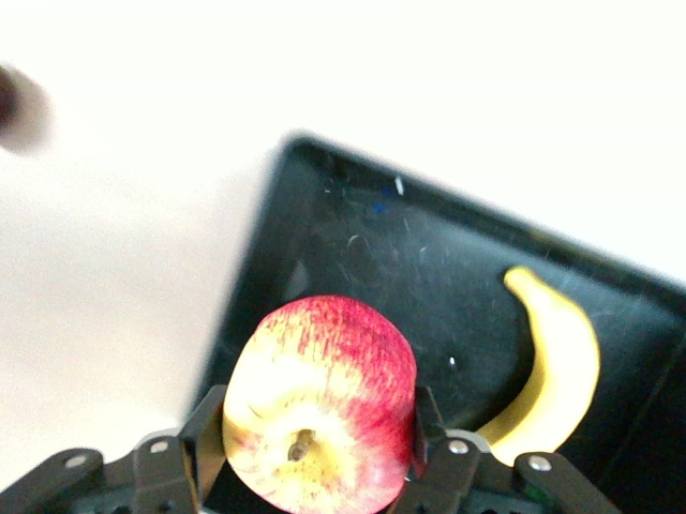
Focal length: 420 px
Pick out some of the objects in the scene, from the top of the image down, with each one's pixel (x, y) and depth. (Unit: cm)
- black plastic tray: [433, 261]; 32.0 cm
- yellow banana: [558, 391]; 28.8 cm

